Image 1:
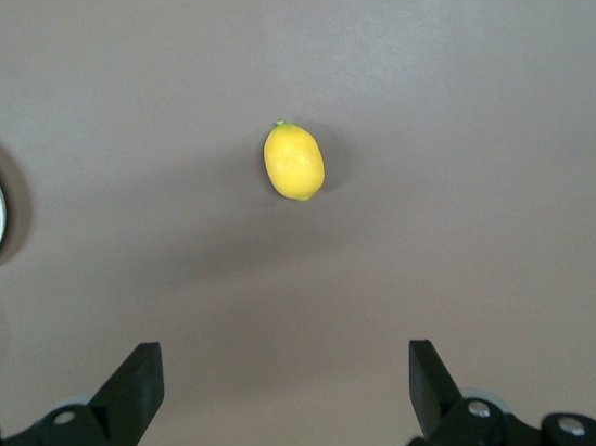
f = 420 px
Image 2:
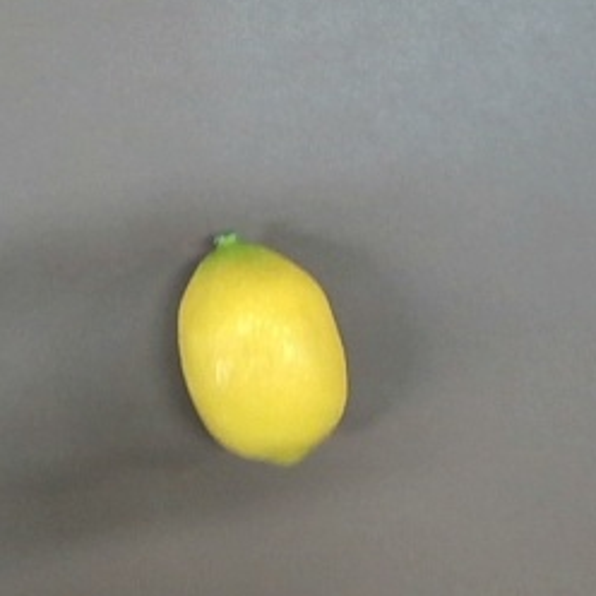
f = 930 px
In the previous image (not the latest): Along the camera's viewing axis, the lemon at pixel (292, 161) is 44.1 cm out.
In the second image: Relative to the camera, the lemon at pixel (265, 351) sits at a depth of 33.7 cm.
